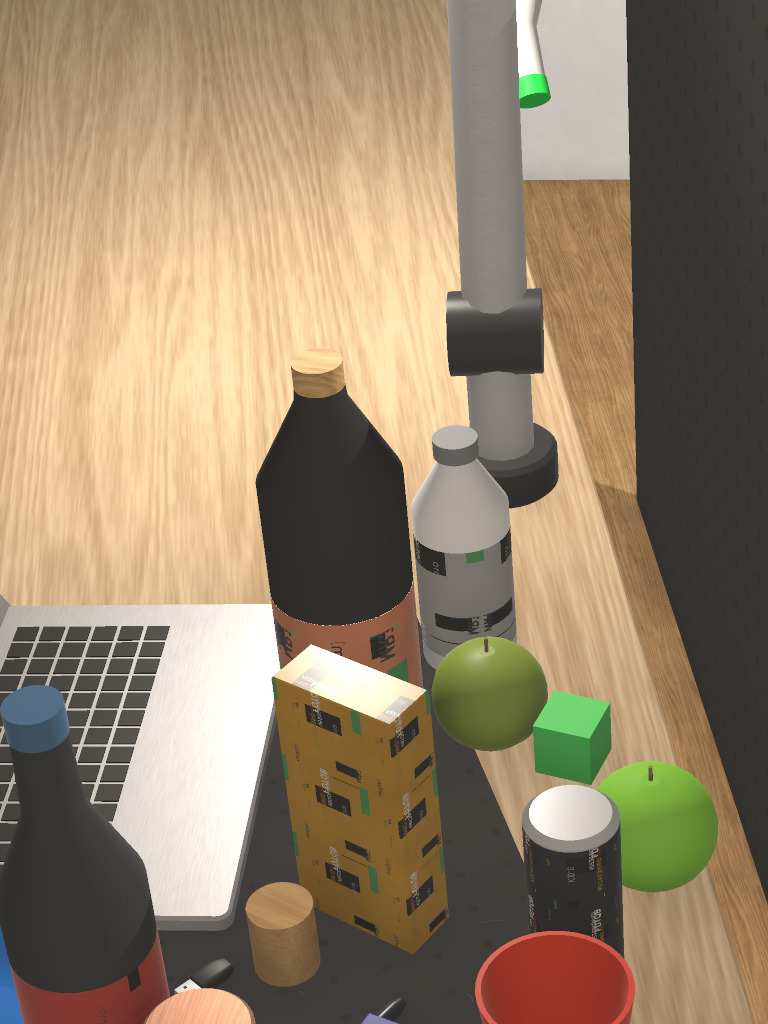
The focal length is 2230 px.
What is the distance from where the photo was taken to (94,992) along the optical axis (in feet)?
3.61

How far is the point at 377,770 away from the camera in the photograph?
4.072 ft

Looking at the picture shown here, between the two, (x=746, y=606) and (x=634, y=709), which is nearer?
(x=634, y=709)

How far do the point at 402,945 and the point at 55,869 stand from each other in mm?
305

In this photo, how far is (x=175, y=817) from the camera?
4.629 ft

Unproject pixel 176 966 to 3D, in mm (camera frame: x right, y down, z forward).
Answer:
(-123, 269, 1318)

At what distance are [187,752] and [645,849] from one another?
12.94 inches

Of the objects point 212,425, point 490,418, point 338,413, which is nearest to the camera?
point 338,413

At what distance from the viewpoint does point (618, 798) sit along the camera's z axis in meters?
1.31

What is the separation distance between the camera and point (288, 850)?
139.5 cm

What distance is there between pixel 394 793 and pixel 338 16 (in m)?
1.53

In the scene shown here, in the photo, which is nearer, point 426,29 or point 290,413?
point 290,413

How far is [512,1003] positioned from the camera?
1.19 meters

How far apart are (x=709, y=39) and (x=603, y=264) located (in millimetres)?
1609

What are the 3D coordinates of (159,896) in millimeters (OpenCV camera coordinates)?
(-136, 233, 1352)

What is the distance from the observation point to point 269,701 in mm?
1502

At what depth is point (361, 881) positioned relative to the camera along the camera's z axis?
51.36 inches
